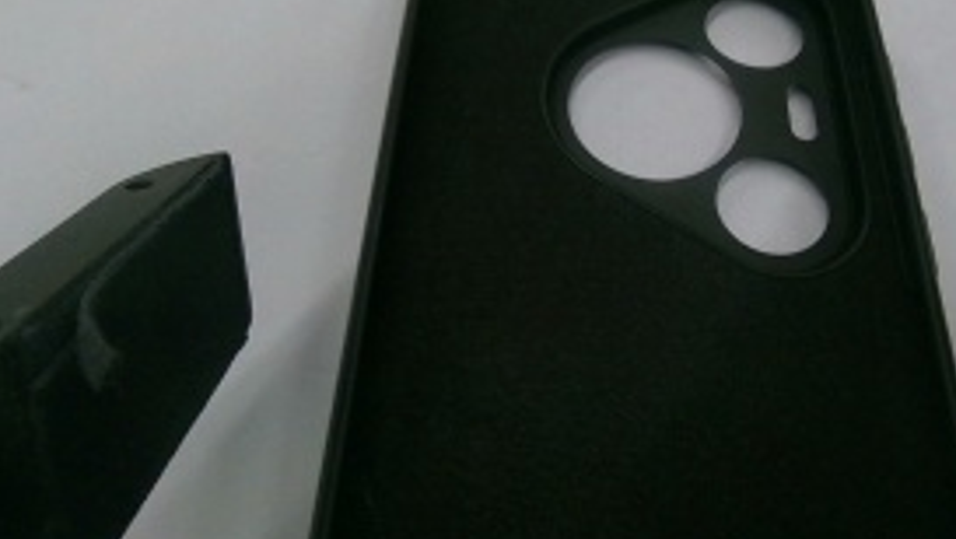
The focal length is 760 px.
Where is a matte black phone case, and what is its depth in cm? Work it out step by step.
Pixel: (649, 404)
Opposite edges: (365, 253), (929, 253)
Apparent span = 929 - 365 = 564 px
Real span: about 8.2 cm
Distance = focal length * real span / apparent span = 760 * 8.2 / 564 = 11.0 cm
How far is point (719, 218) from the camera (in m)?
0.117
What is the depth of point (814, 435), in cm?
9.9
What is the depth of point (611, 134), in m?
0.127
